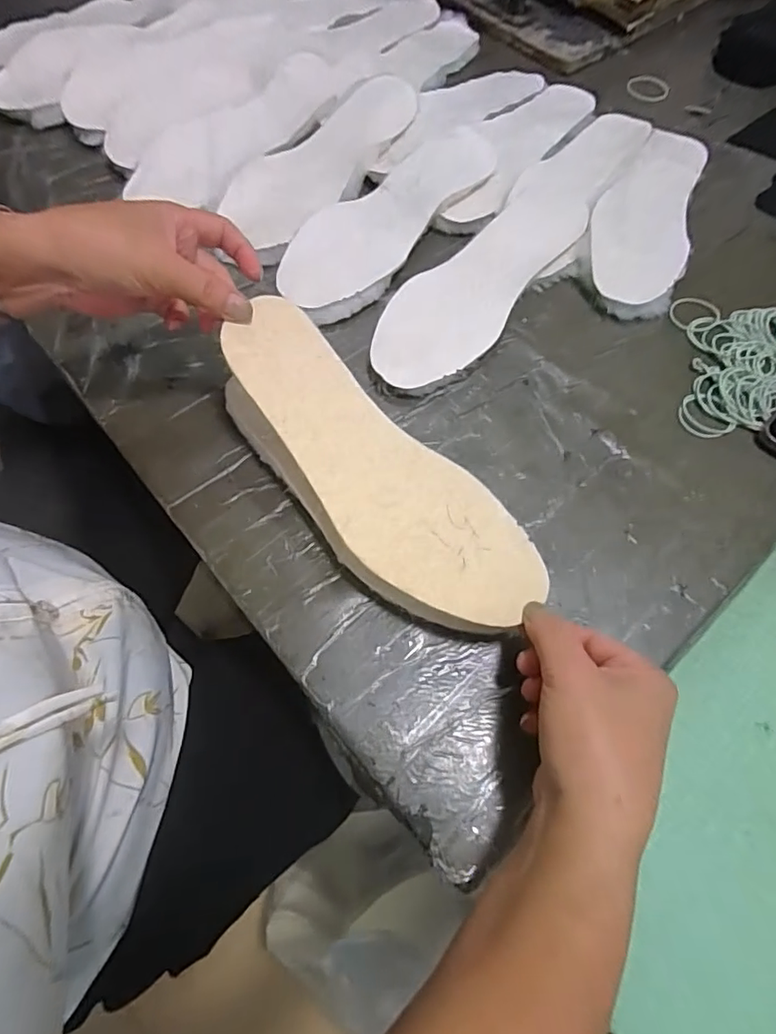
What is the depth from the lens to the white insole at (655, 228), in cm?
50.4
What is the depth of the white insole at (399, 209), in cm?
48.5
